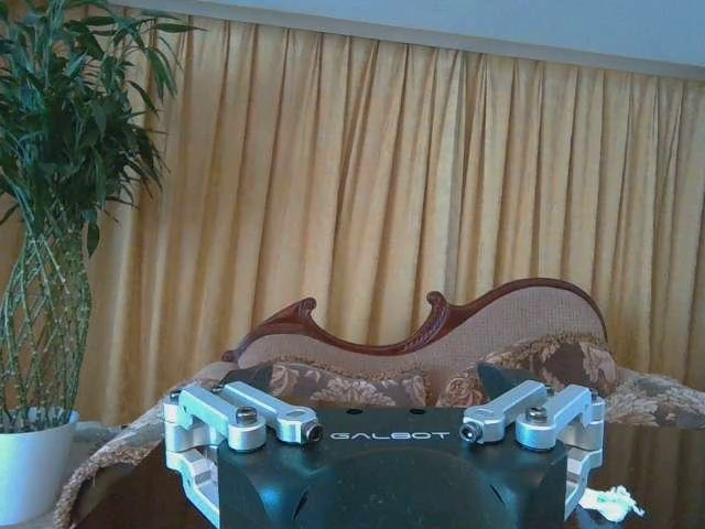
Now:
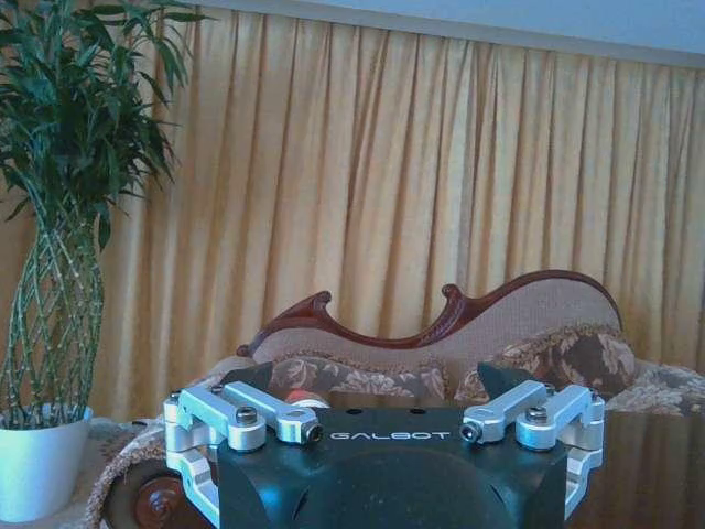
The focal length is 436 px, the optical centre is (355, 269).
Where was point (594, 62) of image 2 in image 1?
[582, 72]
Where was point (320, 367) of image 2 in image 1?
[301, 373]
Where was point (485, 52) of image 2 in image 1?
[474, 61]
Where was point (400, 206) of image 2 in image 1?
[389, 214]
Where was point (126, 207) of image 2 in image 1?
[115, 214]
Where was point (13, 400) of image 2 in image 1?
[0, 404]
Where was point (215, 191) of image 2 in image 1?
[205, 197]
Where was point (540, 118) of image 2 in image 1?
[529, 127]
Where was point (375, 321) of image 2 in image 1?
[363, 327]
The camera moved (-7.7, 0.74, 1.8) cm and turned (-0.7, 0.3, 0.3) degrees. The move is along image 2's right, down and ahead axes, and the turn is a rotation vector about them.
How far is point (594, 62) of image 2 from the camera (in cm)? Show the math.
In image 1: (582, 72)
Lens distortion: small
With the camera's turn undone = (582, 72) rotated by (0.7, -0.3, -0.3) degrees = (579, 65)
Parallax in x = 579 - 594 = -15 px
Pixels from centre = 579 - 355 = 224 px
Depth = (focal length * move right - pixels from centre * move ahead) / parallax = (436 * (-7.7) - 224 * 1.8) / (-15) = (-3357.2 - 403.2) / (-15) = -3760.4 / (-15) = 250.7 cm
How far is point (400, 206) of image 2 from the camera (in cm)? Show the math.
In image 1: (389, 214)
Lens distortion: small
With the camera's turn undone = (389, 214) rotated by (0.7, -0.3, -0.3) degrees = (386, 208)
Parallax in x = 386 - 400 = -14 px
Pixels from centre = 386 - 355 = 31 px
Depth = (focal length * move right - pixels from centre * move ahead) / parallax = (436 * (-7.7) - 31 * 1.8) / (-14) = (-3357.2 - 55.8) / (-14) = -3413 / (-14) = 243.8 cm
